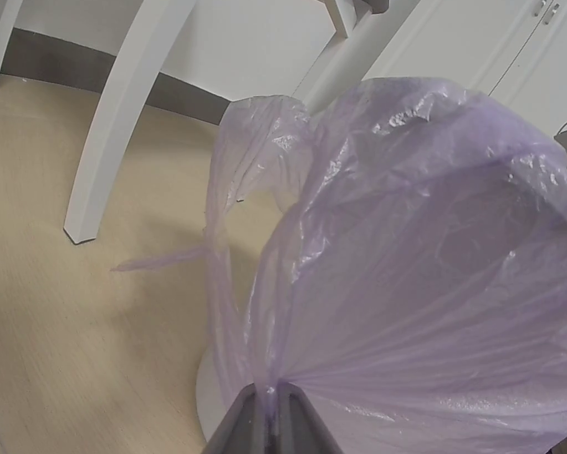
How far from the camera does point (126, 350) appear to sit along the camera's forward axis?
0.633 feet

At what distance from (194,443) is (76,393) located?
9.0 centimetres

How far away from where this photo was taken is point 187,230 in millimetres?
373

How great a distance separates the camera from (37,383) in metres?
0.13

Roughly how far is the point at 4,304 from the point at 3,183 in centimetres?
15.5

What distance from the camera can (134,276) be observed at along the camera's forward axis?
0.26m

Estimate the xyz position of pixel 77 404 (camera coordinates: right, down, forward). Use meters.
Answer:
(-0.132, 0.114, 0.138)

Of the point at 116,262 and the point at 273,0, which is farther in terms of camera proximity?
the point at 273,0

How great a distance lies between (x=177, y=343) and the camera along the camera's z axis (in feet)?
0.75

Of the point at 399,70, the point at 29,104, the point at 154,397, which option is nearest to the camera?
the point at 154,397

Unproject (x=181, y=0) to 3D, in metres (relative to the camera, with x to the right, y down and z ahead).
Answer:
(-0.067, -0.157, 0.160)

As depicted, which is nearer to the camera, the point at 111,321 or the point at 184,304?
the point at 111,321

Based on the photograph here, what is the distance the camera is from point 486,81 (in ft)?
2.58

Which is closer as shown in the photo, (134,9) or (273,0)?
(134,9)

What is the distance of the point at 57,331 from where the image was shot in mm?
165

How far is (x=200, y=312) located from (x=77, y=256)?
0.432 feet

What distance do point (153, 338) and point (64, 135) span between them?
0.35m

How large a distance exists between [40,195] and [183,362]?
233 millimetres

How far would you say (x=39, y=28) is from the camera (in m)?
0.36

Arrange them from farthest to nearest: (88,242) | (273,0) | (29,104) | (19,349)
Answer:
(273,0), (29,104), (88,242), (19,349)

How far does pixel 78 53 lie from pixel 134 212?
0.44 meters

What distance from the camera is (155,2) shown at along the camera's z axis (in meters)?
0.16

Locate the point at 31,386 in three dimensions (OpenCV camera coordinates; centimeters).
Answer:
(-15.8, 10.0, 12.5)
